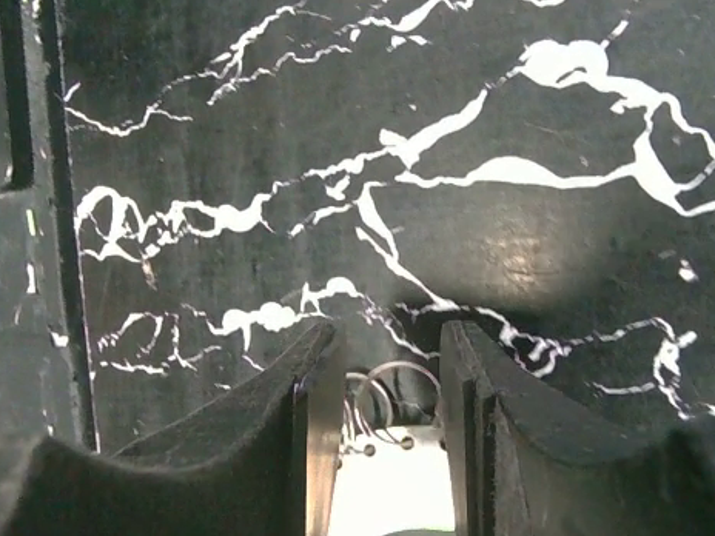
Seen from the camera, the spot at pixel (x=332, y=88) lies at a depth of 0.176 metres.
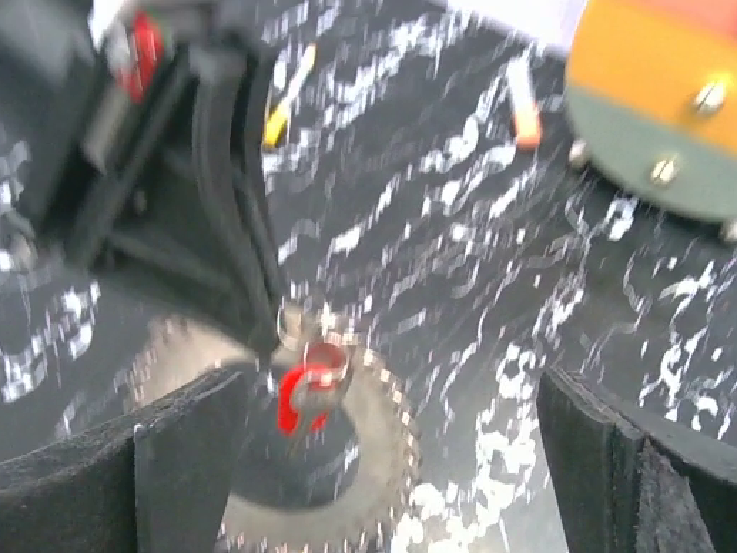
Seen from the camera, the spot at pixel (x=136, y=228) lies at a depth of 0.210 metres.
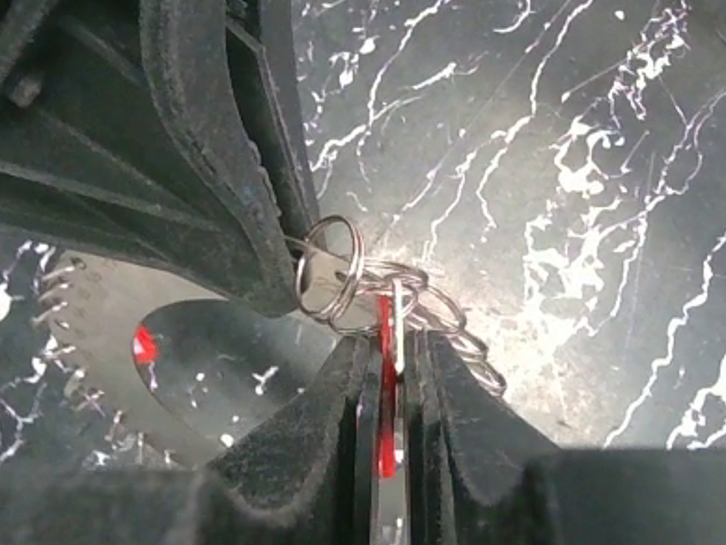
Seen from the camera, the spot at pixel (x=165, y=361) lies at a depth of 0.371 metres.
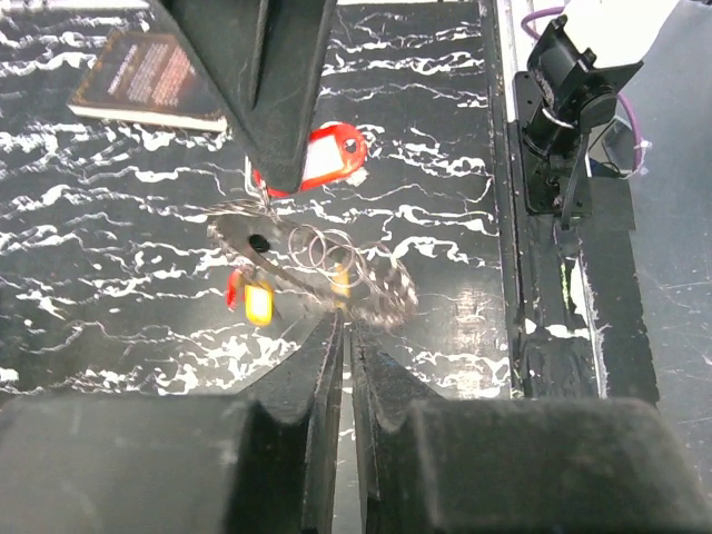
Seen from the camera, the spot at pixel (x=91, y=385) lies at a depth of 0.436 metres.
